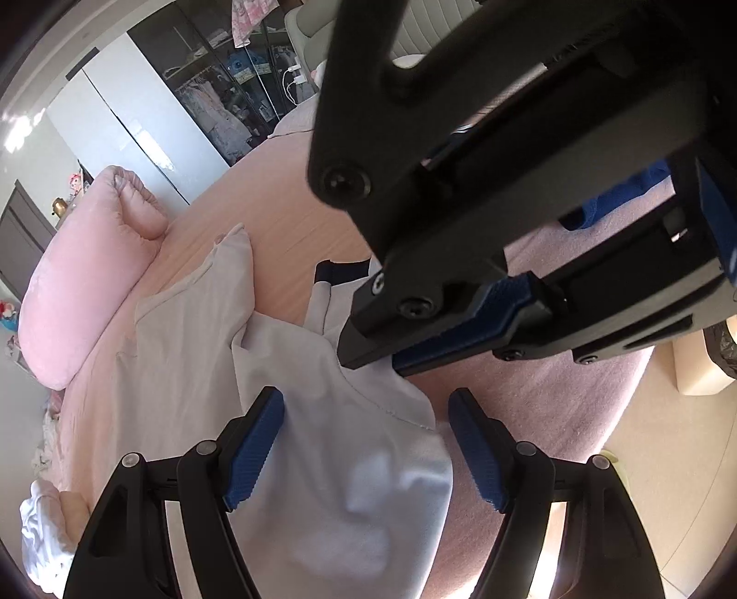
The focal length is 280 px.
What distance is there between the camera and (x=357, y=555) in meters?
0.080

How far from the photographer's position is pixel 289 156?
588 millimetres

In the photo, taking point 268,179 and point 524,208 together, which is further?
point 268,179

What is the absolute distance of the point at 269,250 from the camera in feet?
0.988

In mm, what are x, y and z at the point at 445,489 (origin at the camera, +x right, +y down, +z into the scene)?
(30, 66, 89)

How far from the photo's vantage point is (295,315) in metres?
0.207

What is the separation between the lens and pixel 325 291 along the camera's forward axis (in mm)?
181

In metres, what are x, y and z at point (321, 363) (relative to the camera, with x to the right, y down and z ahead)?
(-0.022, 0.025, 0.141)

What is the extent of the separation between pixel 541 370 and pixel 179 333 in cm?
32.3

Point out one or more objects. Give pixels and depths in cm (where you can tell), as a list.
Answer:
- light grey garment [286, 369]: 14.2 cm
- pink bed [286, 198]: 39.0 cm
- pink rolled quilt [88, 286]

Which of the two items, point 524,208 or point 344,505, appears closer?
point 524,208

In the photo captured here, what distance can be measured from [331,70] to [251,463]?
0.102 m

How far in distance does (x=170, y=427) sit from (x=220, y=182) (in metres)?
1.045

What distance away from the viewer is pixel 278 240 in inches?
12.00

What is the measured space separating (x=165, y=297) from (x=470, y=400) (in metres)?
0.401

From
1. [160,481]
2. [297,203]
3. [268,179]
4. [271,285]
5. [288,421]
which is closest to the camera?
[160,481]

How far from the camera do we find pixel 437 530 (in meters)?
0.081

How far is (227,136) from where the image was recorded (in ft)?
5.076
